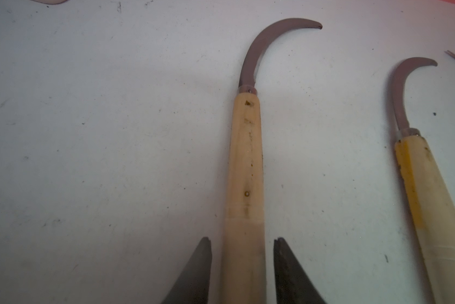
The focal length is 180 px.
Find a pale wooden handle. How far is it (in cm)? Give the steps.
Location: (245, 158)
Edge pixels: (226, 201), (263, 201)
Apparent size = 263 − 226 = 37 px
Real size ≈ 2.1 cm
Distance = focal length × real size ÷ apparent size = 180 × 2.1 ÷ 37 = 10.2 cm
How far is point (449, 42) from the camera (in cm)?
27.1
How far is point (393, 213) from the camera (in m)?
0.14
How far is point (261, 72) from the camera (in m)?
0.18
